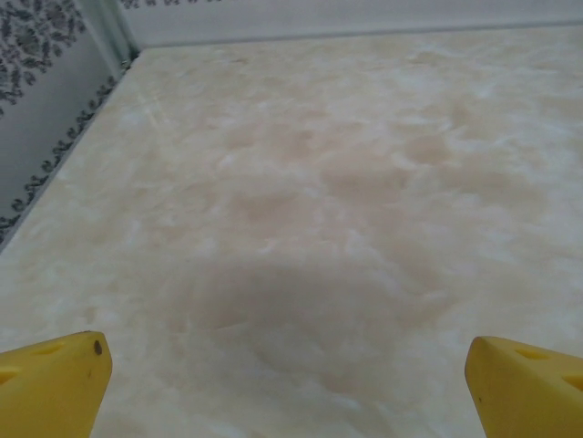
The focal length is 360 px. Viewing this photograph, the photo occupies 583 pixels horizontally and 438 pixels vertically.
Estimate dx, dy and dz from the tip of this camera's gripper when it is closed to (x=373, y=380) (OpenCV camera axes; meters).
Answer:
(0.050, 0.057, 0.110)

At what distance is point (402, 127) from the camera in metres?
0.327

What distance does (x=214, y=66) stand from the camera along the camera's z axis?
436 millimetres

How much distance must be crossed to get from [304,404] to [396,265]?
0.354 feet

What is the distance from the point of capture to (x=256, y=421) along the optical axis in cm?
19.9

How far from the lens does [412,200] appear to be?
277 millimetres

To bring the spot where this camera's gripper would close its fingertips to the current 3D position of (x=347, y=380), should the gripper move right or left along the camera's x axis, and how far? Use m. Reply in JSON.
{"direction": "right", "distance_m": 0.035}

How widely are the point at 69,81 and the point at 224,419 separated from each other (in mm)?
452

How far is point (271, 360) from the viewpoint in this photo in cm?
21.8

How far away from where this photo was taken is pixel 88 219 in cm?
31.0

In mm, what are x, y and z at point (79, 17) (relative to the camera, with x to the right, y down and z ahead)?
(-270, -267, 464)

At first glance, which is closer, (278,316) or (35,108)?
(278,316)

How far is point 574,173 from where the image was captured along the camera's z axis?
0.891 feet

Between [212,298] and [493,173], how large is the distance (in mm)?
236

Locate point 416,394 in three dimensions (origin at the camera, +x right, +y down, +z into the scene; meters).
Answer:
(0.073, 0.095, 0.197)

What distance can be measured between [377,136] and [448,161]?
0.065m

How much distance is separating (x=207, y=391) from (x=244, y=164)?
7.46 inches

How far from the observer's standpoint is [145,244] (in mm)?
285

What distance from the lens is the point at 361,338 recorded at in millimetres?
219

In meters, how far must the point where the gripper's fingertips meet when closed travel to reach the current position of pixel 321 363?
0.131

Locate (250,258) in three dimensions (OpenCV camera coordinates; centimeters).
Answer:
(-2.5, 2.7, 26.4)

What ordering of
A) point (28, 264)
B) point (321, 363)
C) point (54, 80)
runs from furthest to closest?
point (54, 80), point (28, 264), point (321, 363)

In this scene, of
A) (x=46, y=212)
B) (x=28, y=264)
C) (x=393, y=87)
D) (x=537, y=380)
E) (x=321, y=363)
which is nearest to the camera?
(x=537, y=380)

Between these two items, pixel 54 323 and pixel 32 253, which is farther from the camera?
pixel 32 253

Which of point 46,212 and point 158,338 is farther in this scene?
point 46,212

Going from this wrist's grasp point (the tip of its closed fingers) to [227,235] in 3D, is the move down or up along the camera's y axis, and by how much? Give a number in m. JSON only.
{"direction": "up", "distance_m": 0.024}

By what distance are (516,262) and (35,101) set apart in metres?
0.498
